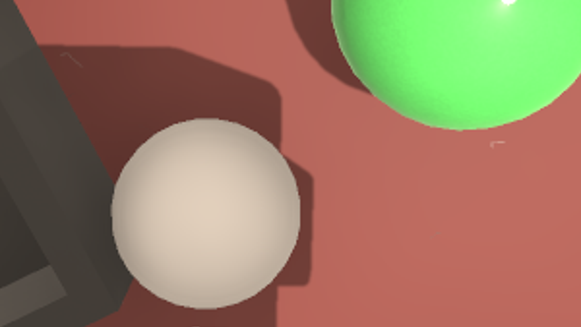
nearest to cam (the point at (6, 161)|the point at (101, 35)): the point at (6, 161)
depth at the point at (401, 68): 5.4 inches
depth at the ball at (206, 213): 5.8 inches
direct distance the point at (427, 97)–the ball at (206, 213): 1.9 inches
the point at (427, 97) distance to camera: 5.5 inches
direct distance the point at (401, 68)–the point at (206, 175): 1.8 inches
